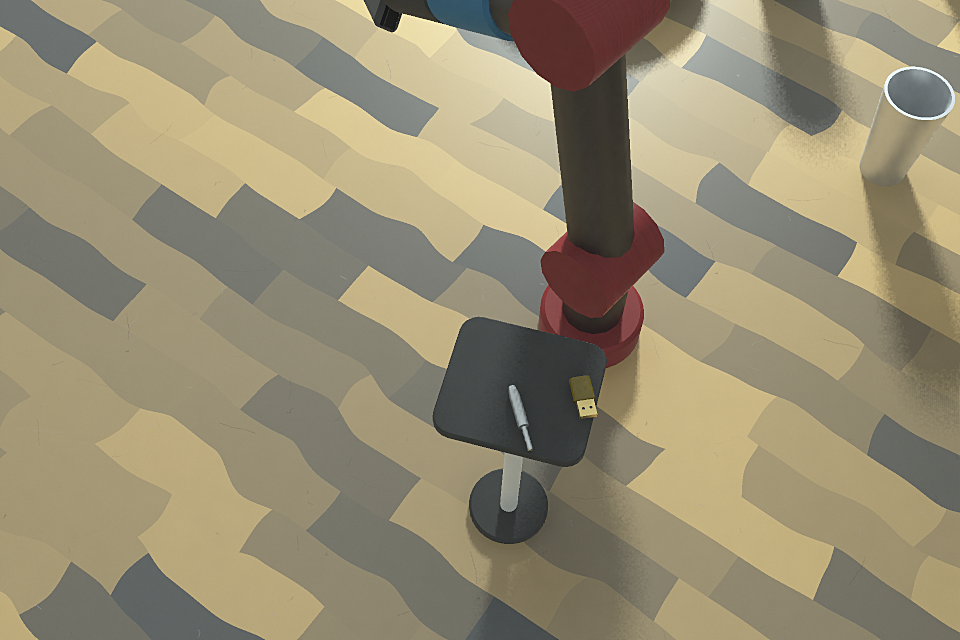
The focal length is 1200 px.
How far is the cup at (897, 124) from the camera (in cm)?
116.1
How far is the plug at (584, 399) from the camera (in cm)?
85.7
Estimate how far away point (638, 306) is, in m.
1.09
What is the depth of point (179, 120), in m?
1.24
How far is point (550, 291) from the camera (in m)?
1.10
